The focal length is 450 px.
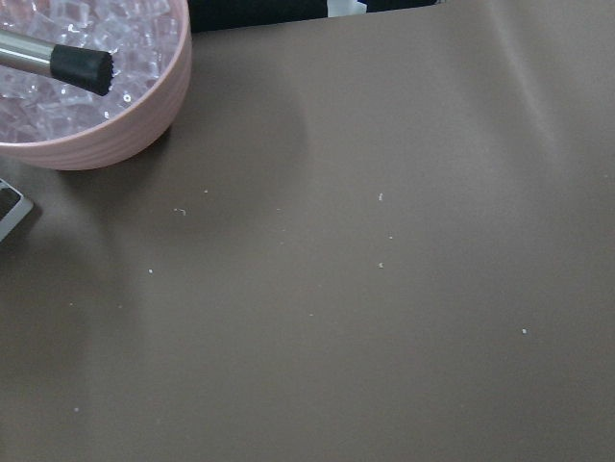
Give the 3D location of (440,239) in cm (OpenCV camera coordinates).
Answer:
(10.7, 0.4, 36.1)

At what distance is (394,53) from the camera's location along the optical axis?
1.412ft

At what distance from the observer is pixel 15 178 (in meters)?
0.388

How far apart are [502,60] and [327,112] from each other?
0.580 feet

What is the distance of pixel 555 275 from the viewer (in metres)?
0.348

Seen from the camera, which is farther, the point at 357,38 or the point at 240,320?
the point at 357,38

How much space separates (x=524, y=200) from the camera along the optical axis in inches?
14.61

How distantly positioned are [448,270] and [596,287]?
113 mm

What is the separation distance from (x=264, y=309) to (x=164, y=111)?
0.167 metres

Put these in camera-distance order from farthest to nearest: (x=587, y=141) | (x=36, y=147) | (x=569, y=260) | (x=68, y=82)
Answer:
1. (x=587, y=141)
2. (x=569, y=260)
3. (x=68, y=82)
4. (x=36, y=147)

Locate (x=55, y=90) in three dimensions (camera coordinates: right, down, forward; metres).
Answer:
(-0.200, -0.113, 0.354)

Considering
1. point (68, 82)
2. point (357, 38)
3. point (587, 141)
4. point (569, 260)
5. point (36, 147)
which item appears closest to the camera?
point (36, 147)

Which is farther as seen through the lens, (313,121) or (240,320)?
(313,121)

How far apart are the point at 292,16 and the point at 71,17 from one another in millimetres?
202

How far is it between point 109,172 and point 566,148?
1.308ft

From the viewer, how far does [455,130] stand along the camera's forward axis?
1.304ft

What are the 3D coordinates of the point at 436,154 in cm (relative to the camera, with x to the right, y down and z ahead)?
(11.2, -6.9, 38.9)

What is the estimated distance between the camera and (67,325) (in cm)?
34.1

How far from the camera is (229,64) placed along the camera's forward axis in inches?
16.89

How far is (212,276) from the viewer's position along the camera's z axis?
13.87 inches

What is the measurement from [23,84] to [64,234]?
0.123 meters

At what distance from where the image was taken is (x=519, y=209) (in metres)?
0.369

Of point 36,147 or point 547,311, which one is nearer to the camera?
point 36,147
